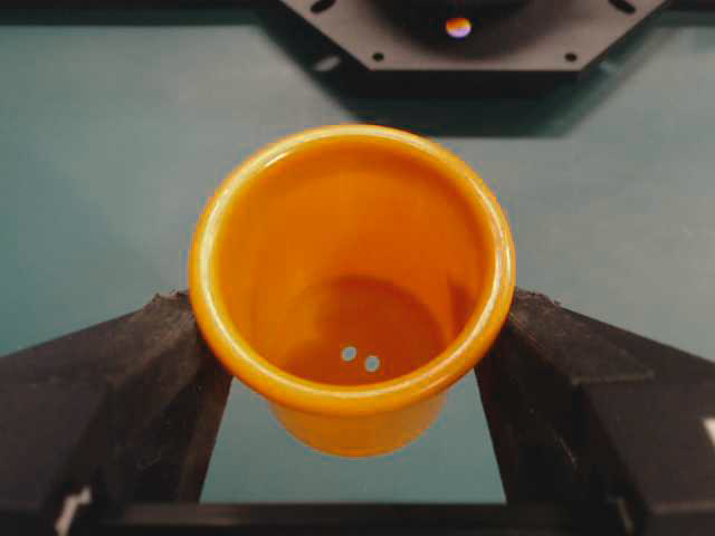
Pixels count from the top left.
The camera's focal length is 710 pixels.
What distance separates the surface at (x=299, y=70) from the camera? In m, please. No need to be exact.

Roughly 0.27m from the viewpoint.

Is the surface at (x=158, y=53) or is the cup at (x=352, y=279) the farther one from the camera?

That would be the surface at (x=158, y=53).

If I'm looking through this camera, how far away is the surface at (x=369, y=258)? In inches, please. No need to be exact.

6in from the camera.

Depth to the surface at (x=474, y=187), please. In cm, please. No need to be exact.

Around 13cm.

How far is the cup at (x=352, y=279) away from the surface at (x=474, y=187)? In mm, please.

~42mm

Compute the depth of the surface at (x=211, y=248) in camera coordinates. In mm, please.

The depth is 121mm.

